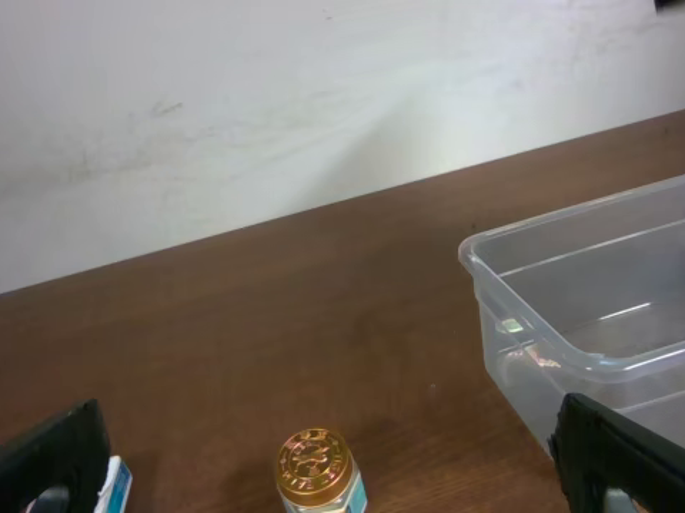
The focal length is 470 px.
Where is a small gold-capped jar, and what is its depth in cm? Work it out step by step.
Location: (320, 482)
Opposite edges: (276, 470), (358, 470)
Size in pixels = 358 - 276 = 82 px
Physical size ≈ 4.1 cm
Distance = focal length × physical size / size in pixels = 470 × 4.1 / 82 = 23.5 cm
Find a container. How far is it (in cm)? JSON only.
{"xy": [634, 315], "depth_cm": 34.4}
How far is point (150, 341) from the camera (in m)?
0.436
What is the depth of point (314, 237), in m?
0.560
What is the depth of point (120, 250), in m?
0.597
